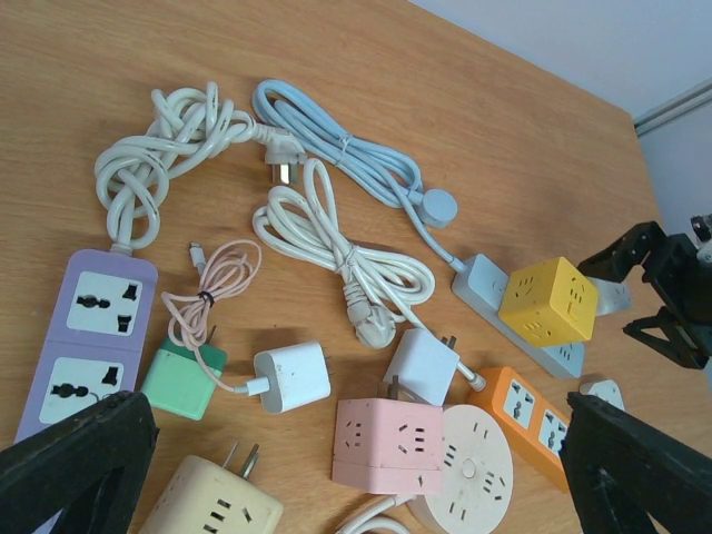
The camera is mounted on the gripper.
As pictured, is the green charger to the left or the right of the gripper fingers?
a. right
b. left
b. left
When the yellow cube at 550,300 is moved over to the purple power strip, does it end up farther from the camera or closer to it?
a. closer
b. farther
a. closer
Which direction in the image, down or up, should the green charger be moved toward the yellow cube at 550,300?
a. down
b. up
b. up
Is the green charger sitting left or right of the yellow cube at 550,300 in the photo?
a. right
b. left
b. left
Quick one: is the purple power strip right or left of the gripper in the frame?
a. left
b. right
a. left
Would the gripper fingertips overshoot the green charger given a forward move of 0.2 m?
a. No
b. Yes
b. Yes
